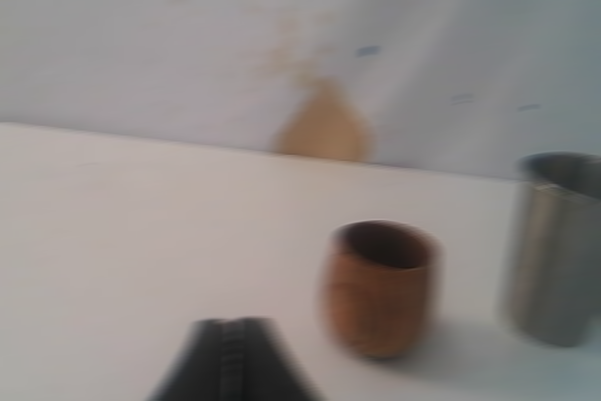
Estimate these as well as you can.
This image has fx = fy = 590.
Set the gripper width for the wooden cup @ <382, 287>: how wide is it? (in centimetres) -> 6.0 cm
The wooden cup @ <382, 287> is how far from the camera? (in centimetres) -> 30.6 cm
